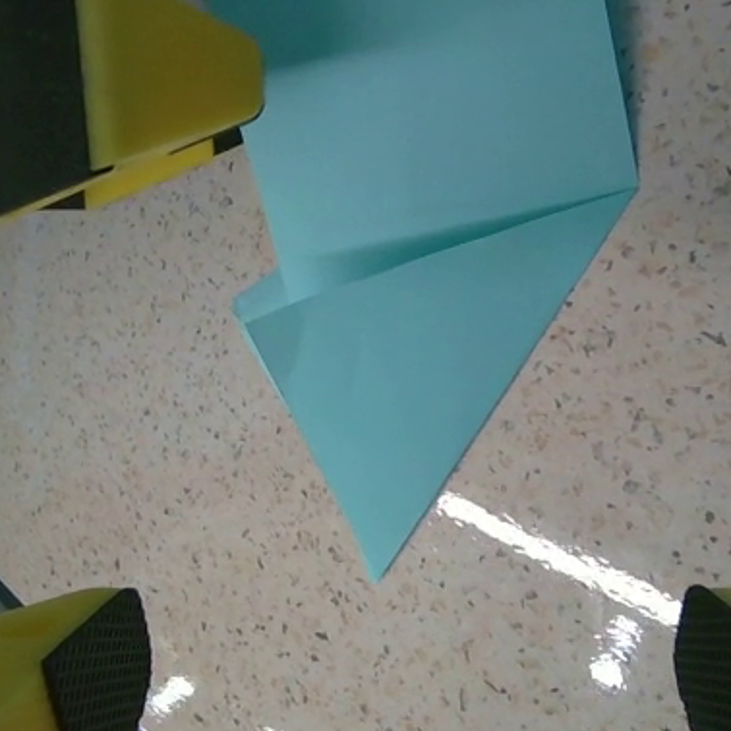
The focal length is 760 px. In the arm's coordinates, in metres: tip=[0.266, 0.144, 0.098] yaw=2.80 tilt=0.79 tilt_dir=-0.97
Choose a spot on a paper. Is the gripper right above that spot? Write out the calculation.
Paper: pixel (439, 144)
Going straight down, the gripper lands at: (681, 492)
Gap right in the picture ~ -0.051 m
Gap up in the picture ~ 0.080 m
Picture right, in the arm's axes = (cos(yaw), sin(yaw)) = (cos(2.80), sin(2.80)) = (-0.942, 0.335)
Picture up, in the arm's axes = (-sin(yaw), cos(yaw)) = (-0.335, -0.942)
Move = gap right * picture right + gap up * picture up = -0.051 * (-0.942, 0.335) + 0.080 * (-0.335, -0.942) = (0.021, -0.092) m
New position = tip + move = (0.266, 0.144) + (0.021, -0.092) = (0.287, 0.052) m
Length of the move = sqrt(0.021**2 + (-0.092)**2) = 0.094 m
Lined up (within 0.02 m)? 0.094 >= 0.02, so no
